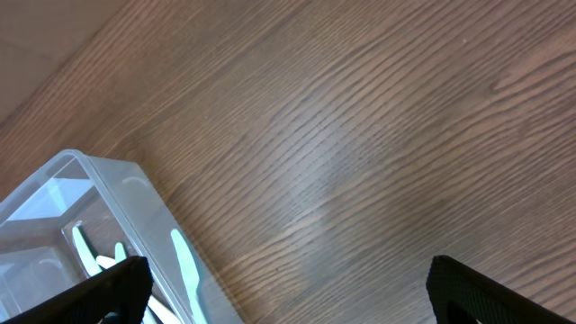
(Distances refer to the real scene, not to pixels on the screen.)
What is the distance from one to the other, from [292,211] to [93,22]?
0.378 m

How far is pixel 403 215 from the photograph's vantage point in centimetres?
31.6

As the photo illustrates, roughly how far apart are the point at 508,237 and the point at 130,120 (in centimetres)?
47.2

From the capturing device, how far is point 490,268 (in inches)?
11.62

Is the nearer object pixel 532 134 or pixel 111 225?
pixel 532 134

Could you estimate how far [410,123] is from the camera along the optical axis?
0.317 metres

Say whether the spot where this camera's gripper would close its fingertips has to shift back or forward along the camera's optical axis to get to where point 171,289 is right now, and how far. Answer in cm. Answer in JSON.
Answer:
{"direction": "forward", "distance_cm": 18.3}

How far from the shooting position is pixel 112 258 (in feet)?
1.297

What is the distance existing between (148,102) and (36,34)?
158 millimetres

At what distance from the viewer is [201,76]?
1.235 ft

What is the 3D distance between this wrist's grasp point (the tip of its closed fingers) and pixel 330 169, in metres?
0.247

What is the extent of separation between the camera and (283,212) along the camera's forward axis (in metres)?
0.346

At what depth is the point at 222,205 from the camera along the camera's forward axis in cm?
36.4

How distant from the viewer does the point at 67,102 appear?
0.424m

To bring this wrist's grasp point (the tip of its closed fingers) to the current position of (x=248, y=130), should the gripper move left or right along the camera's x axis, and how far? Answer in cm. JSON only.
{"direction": "left", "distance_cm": 4.5}

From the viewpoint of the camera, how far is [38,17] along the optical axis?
354mm

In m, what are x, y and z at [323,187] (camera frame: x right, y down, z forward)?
(0.044, 0.030, 0.337)

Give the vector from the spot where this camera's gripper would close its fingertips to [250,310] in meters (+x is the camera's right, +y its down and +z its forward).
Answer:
(-0.042, 0.145, 0.257)

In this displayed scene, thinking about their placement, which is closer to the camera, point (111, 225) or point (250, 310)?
point (250, 310)

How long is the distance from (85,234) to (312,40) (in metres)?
0.404

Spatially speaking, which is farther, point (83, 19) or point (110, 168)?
point (83, 19)

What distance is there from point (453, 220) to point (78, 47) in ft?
1.778

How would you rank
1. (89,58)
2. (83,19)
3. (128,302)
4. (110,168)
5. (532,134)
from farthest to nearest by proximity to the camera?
1. (89,58)
2. (83,19)
3. (110,168)
4. (532,134)
5. (128,302)

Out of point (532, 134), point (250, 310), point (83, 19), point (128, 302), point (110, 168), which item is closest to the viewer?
point (128, 302)

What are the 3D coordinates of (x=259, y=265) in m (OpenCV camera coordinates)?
(-0.031, 0.125, 0.351)

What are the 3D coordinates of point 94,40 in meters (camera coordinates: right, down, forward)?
(-0.276, -0.175, 0.418)

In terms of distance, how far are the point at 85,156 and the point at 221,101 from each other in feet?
0.527
